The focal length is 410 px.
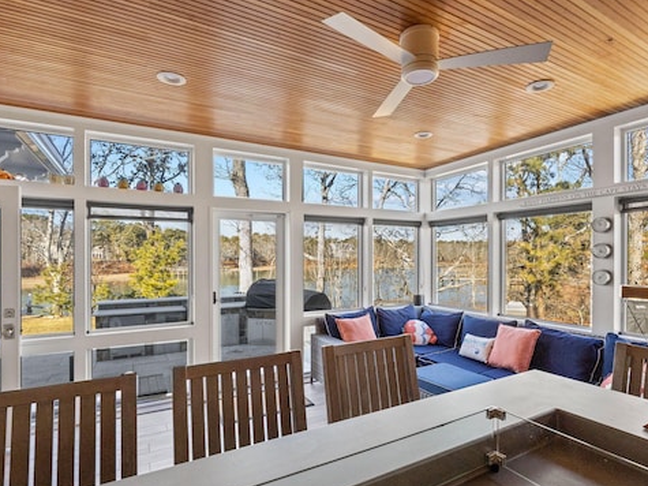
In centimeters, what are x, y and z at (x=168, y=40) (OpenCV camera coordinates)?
(-91, -119, 257)

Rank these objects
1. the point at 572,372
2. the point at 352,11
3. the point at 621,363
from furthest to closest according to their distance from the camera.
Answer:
the point at 572,372 → the point at 352,11 → the point at 621,363

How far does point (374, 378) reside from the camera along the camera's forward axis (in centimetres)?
182

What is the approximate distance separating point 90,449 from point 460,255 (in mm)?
4781

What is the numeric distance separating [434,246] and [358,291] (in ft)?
4.27

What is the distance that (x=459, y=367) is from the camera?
12.6ft

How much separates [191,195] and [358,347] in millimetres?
3133

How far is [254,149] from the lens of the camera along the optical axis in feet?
15.6

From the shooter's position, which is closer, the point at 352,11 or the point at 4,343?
the point at 352,11

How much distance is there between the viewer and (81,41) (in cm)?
262

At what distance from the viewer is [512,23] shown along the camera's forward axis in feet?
7.51

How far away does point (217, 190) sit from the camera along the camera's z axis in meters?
4.61

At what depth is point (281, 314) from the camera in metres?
4.90

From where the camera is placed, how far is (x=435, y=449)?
106 centimetres

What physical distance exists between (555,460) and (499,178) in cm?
417

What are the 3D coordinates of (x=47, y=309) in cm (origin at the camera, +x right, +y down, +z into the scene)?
(-248, 61, 390)

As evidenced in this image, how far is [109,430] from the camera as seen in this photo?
1.36 metres

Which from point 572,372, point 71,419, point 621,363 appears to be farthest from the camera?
point 572,372

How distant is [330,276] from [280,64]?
2.96 m

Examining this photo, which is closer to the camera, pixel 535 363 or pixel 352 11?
pixel 352 11

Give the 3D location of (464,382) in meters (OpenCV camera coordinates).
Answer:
(1.20, 1.19, 3.39)

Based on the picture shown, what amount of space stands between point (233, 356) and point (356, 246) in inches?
81.1

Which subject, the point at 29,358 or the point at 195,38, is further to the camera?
the point at 29,358
